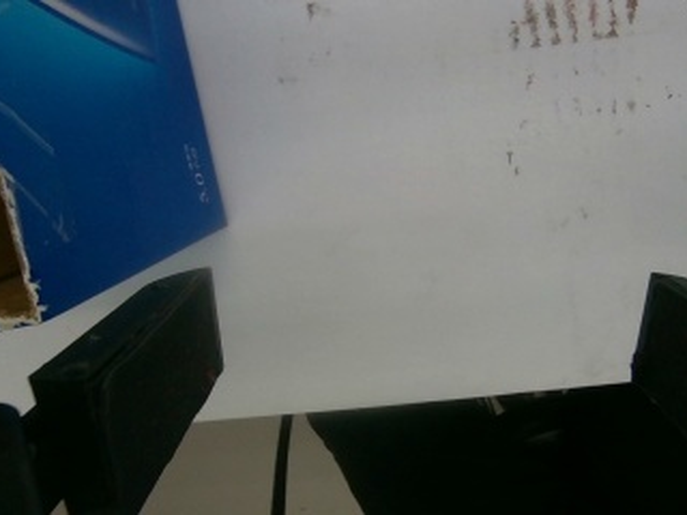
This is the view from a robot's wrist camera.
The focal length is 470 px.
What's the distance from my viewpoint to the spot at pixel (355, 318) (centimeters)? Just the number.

31.4

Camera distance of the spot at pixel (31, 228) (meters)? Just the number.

0.144

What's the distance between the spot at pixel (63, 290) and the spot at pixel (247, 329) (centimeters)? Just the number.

17.4

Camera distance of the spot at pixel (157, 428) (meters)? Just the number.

0.075

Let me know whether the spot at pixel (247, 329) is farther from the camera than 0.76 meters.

no

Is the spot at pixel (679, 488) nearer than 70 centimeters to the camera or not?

yes

